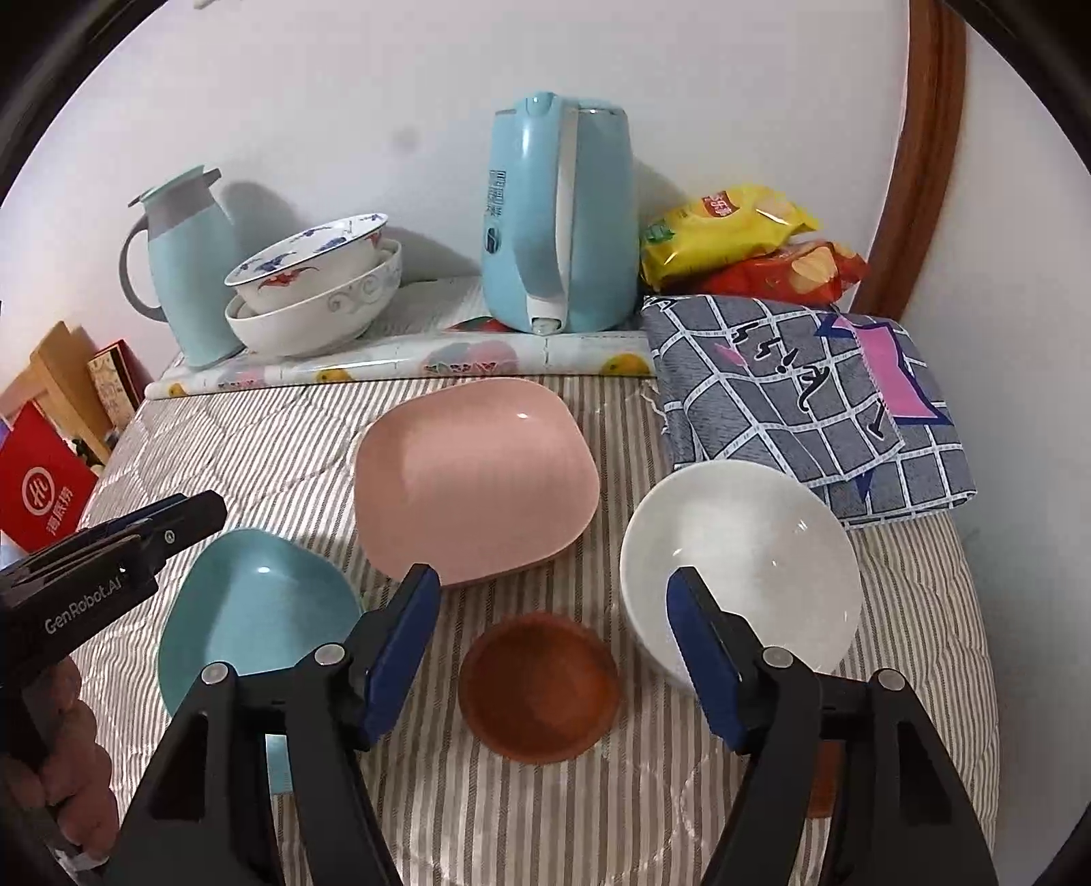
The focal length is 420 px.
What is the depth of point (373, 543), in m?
0.224
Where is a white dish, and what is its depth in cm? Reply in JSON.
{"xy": [770, 552], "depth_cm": 20.4}
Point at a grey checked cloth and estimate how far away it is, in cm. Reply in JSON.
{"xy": [827, 398], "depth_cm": 26.5}
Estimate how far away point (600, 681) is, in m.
0.176
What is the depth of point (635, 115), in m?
0.316
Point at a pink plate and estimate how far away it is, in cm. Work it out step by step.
Pixel: (479, 478)
Opposite edges: (356, 512), (588, 450)
Size in pixels = sqrt((588 - 356)**2 + (512 - 450)**2) = 240 px
True size ~ 14.6 cm
Depth = focal length * true size / size in pixels = 420 * 14.6 / 240 = 25.6 cm
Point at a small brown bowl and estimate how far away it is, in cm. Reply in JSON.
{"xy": [539, 693], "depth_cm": 18.4}
